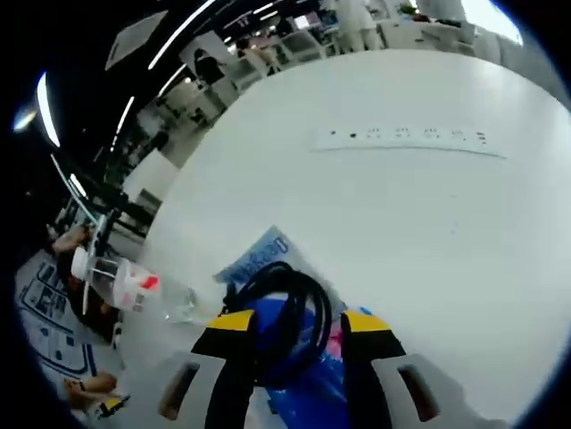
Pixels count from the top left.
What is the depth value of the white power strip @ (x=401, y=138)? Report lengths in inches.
8.2 in
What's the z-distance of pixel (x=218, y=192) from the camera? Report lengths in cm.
32.5 cm
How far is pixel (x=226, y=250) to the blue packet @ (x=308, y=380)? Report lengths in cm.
19.3 cm
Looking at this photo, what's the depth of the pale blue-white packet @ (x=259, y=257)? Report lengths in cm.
18.2 cm
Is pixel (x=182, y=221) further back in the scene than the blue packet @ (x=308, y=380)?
yes
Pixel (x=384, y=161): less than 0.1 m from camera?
no
